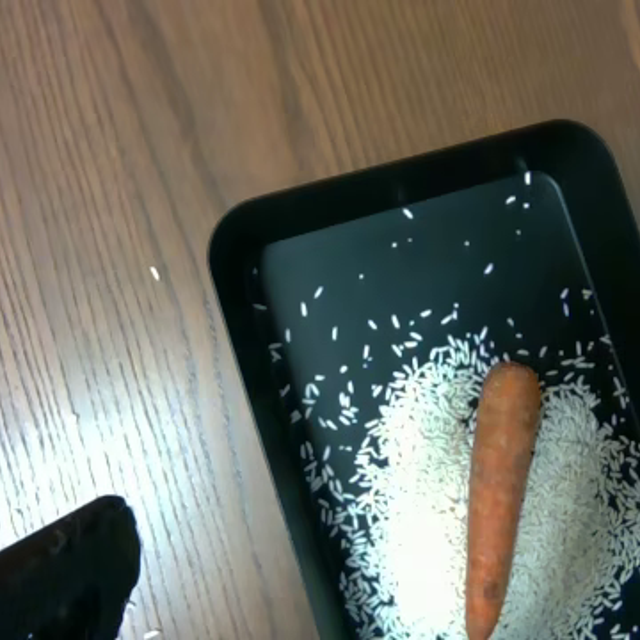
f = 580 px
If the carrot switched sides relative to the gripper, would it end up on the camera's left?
Yes.
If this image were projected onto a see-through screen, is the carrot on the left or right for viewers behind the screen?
Left.
